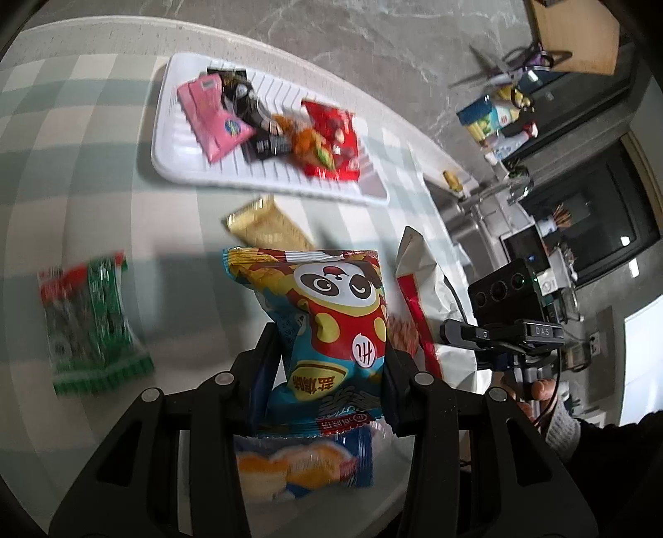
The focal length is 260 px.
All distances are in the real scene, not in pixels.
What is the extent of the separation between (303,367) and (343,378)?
0.015m

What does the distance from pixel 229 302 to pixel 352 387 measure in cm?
13.5

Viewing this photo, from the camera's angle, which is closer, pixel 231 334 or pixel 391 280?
pixel 231 334

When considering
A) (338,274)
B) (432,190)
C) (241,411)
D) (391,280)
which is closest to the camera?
(241,411)

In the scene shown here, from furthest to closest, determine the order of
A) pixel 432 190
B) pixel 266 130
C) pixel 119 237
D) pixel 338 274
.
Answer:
pixel 432 190 → pixel 266 130 → pixel 119 237 → pixel 338 274

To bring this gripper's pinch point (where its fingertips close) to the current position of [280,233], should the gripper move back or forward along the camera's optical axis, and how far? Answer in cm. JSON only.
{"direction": "forward", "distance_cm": 9.5}

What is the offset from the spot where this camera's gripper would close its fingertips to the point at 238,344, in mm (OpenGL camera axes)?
(-66, -25, -50)

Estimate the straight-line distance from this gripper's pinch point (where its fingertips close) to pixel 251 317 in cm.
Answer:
8.8

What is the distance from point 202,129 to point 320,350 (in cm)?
24.1

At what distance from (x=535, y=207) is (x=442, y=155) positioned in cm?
134.5

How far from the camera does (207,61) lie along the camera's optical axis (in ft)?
0.739

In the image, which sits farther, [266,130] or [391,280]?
[391,280]

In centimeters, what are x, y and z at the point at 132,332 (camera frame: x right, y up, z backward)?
(-12.8, -4.4, -13.0)

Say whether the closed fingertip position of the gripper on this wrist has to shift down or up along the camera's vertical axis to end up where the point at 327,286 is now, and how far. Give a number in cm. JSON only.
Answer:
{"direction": "up", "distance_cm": 2.7}

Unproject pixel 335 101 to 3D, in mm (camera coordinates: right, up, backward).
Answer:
(19, 318, -418)

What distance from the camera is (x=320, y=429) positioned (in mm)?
85

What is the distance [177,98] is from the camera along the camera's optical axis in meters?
0.209

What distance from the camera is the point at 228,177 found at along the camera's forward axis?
0.188 m

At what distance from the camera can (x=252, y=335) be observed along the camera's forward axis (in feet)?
0.627

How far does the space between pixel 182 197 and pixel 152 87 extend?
0.567ft

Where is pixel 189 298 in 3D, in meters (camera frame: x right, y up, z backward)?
(-0.100, -0.024, -0.168)

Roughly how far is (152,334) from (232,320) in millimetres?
64

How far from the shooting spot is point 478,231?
3.943 ft

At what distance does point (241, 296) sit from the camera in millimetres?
197

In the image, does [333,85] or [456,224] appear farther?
[456,224]

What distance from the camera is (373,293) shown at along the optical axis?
10.0 cm

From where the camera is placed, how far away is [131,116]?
16.9 cm
